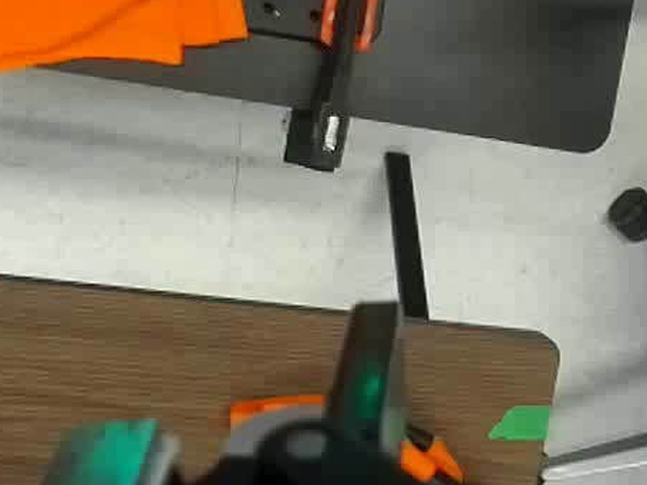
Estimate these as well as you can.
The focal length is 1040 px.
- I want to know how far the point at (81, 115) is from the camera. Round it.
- It's 134 cm away.
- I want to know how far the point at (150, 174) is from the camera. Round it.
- It's 137 cm away.
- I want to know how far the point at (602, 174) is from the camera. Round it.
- It's 143 cm away.
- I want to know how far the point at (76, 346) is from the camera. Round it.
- It's 66 cm away.
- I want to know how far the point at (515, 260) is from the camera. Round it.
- It's 144 cm away.
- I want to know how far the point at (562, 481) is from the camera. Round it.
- It's 149 cm away.
